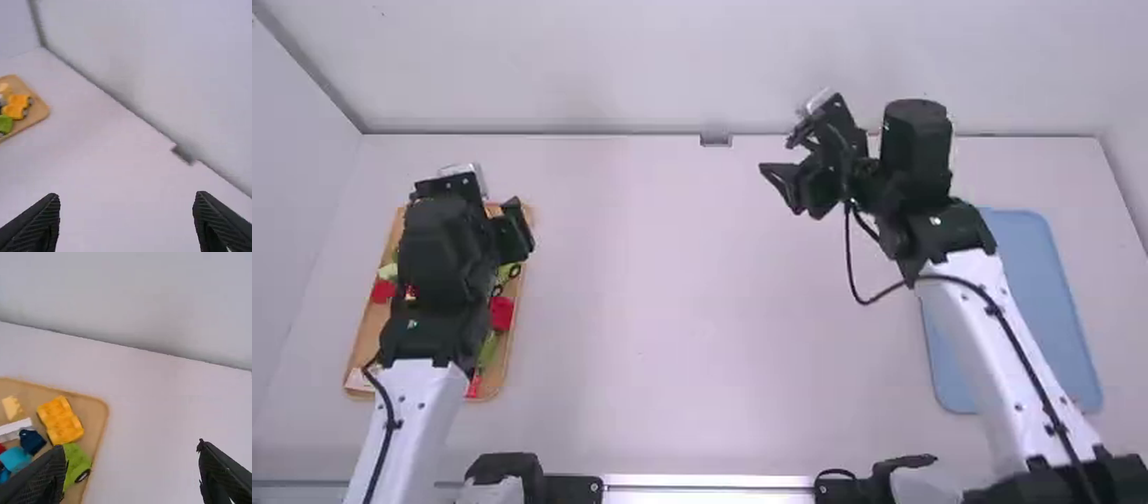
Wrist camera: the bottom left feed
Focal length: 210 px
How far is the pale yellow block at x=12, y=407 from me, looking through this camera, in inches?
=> 14.8 inches.
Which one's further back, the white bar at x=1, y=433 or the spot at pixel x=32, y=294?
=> The spot at pixel x=32, y=294.
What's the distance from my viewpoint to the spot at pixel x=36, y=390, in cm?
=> 43.5 centimetres.
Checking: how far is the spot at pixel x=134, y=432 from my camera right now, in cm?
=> 39.3 centimetres.
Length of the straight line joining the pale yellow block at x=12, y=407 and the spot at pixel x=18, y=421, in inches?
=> 1.1 inches.
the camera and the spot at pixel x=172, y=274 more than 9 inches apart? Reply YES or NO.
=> YES.
